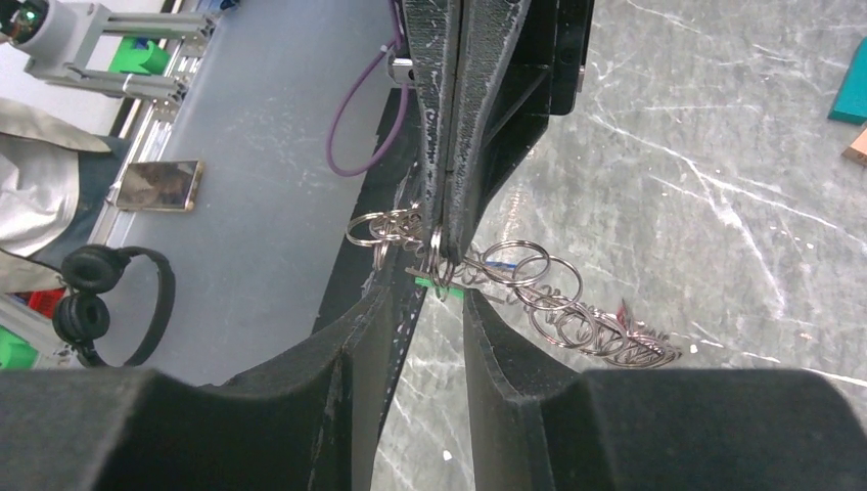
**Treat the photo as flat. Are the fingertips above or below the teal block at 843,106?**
Below.

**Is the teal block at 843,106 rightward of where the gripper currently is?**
Yes.

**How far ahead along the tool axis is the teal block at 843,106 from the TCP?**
Approximately 251 millimeters.

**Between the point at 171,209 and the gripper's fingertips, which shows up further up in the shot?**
The point at 171,209.

